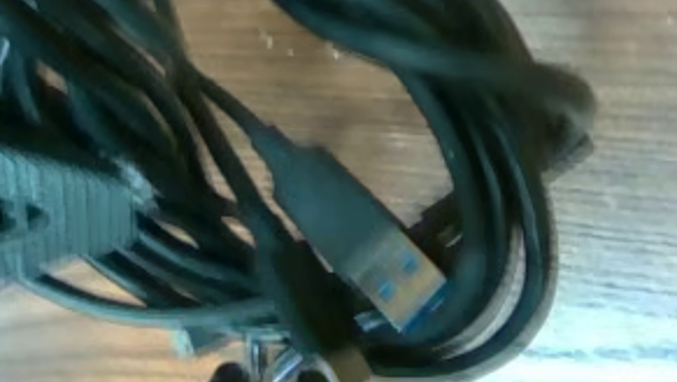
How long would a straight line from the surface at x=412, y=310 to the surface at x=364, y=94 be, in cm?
9.1 cm
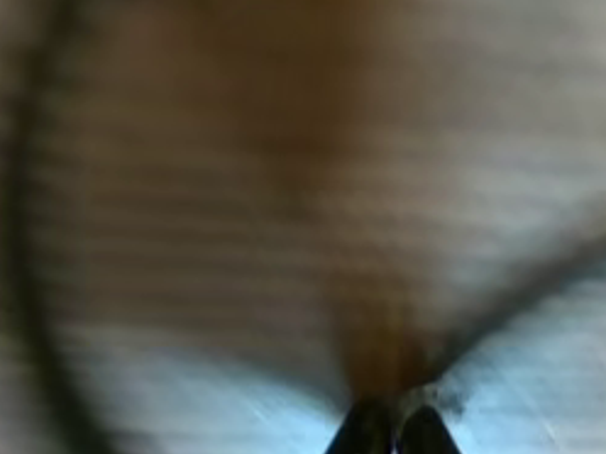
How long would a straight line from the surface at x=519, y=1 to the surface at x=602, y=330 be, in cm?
4.3 cm
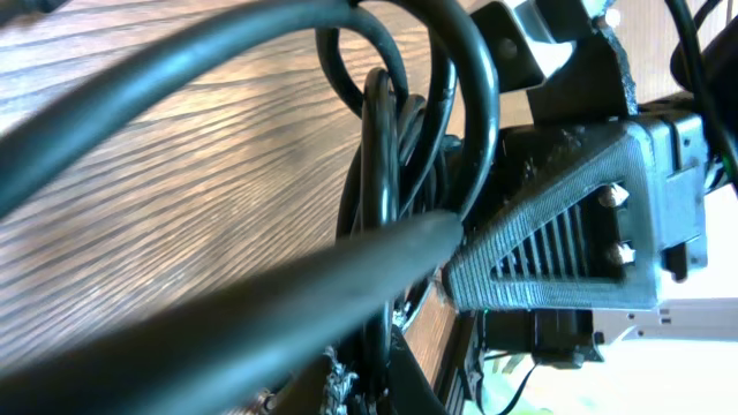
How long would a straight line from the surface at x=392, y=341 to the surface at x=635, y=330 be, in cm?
42.0 cm
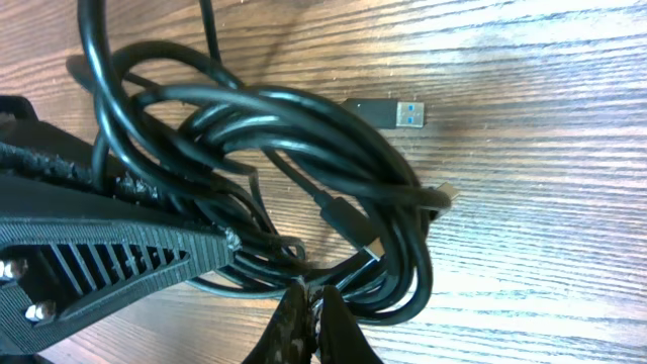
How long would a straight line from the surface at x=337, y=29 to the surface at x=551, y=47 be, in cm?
9.7 cm
